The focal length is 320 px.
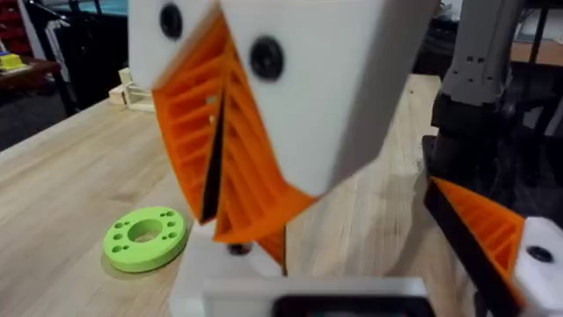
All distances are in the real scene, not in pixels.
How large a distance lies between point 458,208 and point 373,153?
0.276 feet

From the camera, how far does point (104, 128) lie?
62.6cm

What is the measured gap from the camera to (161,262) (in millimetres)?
340

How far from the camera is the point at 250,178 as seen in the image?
0.116m

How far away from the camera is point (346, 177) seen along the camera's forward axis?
9.1 centimetres

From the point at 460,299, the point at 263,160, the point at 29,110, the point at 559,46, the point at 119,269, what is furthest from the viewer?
the point at 29,110

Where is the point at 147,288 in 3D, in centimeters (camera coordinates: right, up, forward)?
(-13.3, -12.8, 32.4)

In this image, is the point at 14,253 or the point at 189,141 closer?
the point at 189,141

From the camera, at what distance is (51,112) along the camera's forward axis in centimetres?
254.2

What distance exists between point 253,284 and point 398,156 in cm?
48.1

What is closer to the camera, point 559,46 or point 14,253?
point 14,253

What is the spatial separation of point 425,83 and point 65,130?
830 millimetres

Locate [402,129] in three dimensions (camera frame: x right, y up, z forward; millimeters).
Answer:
(238, 63, 617)

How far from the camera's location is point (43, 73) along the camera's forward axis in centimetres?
136.2

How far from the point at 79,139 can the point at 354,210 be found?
0.503 metres

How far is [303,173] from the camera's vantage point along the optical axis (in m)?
0.088

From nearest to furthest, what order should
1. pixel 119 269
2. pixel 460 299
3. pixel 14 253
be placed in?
pixel 460 299
pixel 119 269
pixel 14 253

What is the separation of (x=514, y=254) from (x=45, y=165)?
0.609 metres

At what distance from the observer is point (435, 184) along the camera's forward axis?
6.13 inches

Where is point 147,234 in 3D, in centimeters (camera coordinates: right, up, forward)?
(-15.7, -8.7, 38.3)

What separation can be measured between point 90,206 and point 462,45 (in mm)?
517

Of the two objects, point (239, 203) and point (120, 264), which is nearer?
point (239, 203)

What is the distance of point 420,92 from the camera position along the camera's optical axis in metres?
0.769
